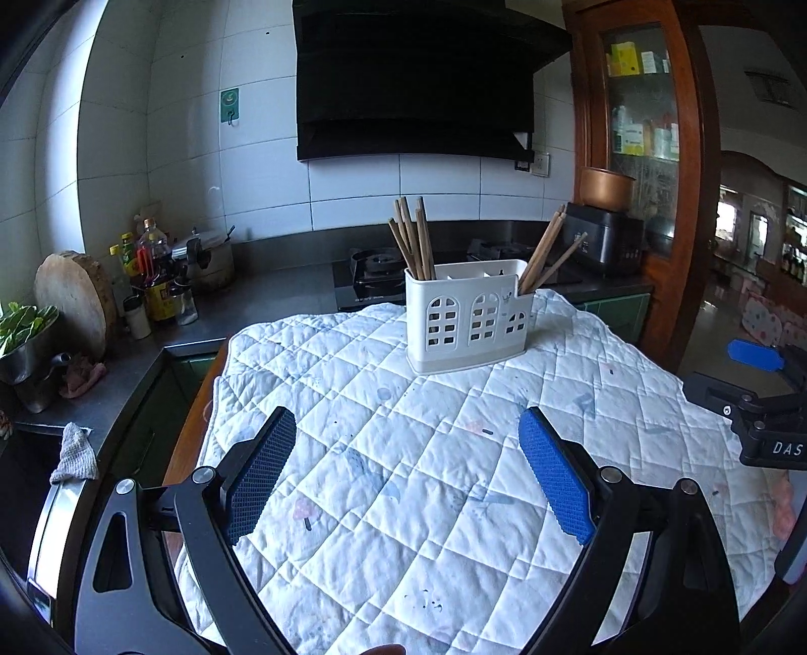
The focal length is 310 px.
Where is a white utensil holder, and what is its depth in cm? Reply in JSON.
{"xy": [469, 317], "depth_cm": 41.7}
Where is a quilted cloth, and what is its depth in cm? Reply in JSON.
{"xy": [407, 524], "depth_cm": 23.7}
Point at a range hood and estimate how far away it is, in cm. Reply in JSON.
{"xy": [391, 76], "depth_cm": 78.7}
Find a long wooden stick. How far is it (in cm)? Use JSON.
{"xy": [533, 287], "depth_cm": 43.9}
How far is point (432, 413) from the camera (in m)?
0.369
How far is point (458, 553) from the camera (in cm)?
20.8
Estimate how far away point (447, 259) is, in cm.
105.9
